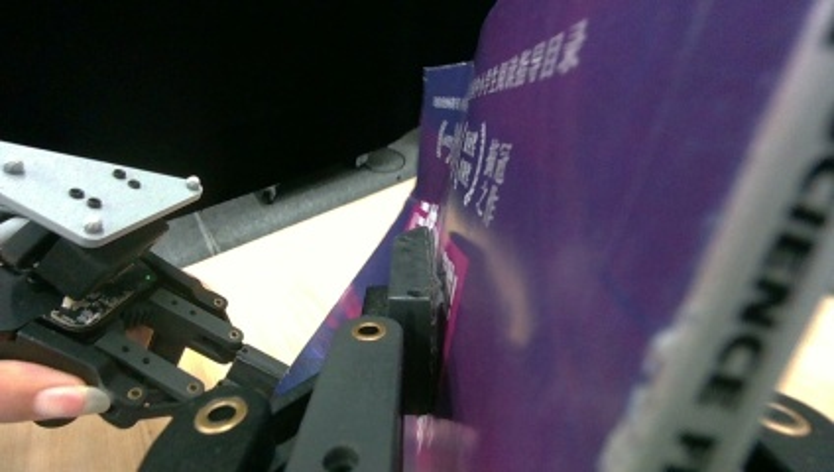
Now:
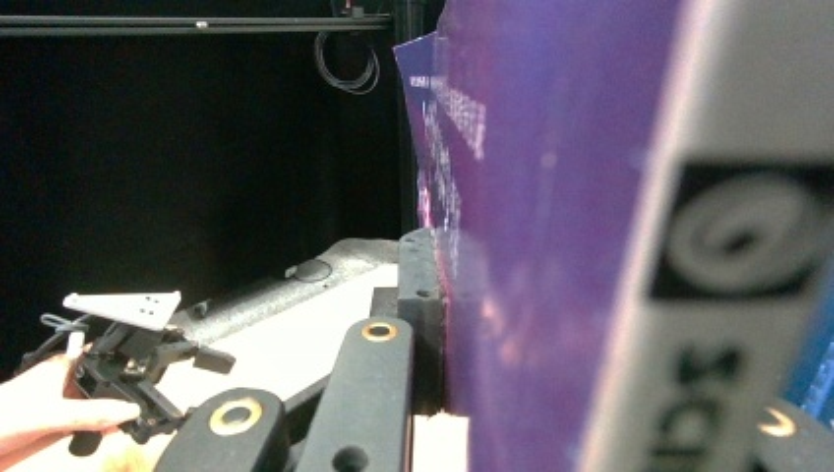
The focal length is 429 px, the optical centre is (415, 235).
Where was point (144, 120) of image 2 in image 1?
out of view
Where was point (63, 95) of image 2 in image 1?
out of view
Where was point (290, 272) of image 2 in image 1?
[360, 160]
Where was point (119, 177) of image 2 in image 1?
[175, 35]
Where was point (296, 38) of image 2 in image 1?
out of view
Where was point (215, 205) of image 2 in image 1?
[282, 76]
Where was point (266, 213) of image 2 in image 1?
[337, 90]
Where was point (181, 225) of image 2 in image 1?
[246, 97]
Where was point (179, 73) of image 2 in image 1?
out of view
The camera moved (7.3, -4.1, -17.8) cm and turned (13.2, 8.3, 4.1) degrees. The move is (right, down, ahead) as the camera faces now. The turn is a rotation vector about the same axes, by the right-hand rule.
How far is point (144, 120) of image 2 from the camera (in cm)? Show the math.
In image 1: out of view, so can't triangulate
Depth by eye ~ 120.6 cm
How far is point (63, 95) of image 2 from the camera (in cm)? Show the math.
In image 1: out of view, so can't triangulate
Depth by eye ~ 106.1 cm
